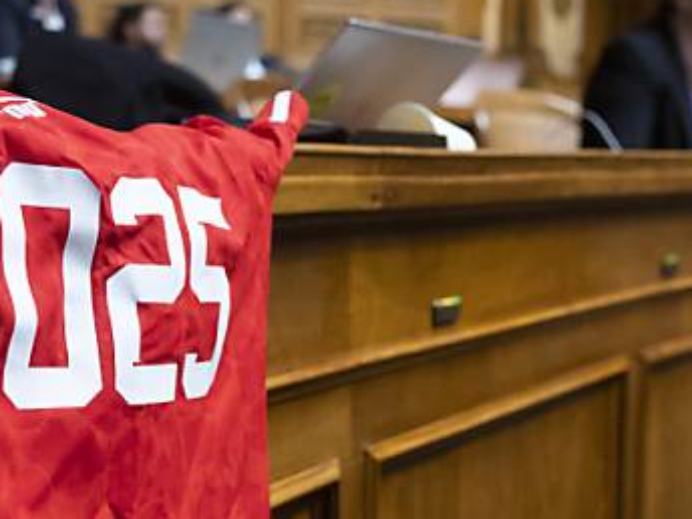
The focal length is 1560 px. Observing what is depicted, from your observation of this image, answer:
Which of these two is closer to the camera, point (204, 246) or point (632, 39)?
point (204, 246)

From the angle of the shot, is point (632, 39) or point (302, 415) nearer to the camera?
point (302, 415)

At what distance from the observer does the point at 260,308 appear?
1096mm

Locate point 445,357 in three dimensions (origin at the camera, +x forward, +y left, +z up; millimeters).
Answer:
(1525, -98, -96)

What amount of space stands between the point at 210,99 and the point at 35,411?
0.61m

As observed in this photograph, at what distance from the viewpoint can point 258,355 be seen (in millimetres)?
1100

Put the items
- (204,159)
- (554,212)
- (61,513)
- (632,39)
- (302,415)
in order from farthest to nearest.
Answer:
(632,39) → (554,212) → (302,415) → (204,159) → (61,513)

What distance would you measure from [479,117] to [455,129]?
1.83m

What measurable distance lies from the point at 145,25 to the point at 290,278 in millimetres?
4001

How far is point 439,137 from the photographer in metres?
1.71

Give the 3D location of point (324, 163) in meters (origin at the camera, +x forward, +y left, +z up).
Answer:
(1.26, 0.02, 0.08)

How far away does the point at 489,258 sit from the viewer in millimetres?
1630

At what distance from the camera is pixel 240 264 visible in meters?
1.07

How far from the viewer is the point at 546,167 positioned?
1721 mm

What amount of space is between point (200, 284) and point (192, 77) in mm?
455

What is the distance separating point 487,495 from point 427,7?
22.4 ft

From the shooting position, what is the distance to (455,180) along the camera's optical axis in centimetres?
150

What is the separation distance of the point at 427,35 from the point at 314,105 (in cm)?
18

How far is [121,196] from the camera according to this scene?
923mm

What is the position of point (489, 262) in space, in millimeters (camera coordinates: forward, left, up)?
(1629, -151, -3)

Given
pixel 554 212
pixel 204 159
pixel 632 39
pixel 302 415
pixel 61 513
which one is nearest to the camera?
pixel 61 513

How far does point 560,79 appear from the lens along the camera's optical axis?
9.45 metres
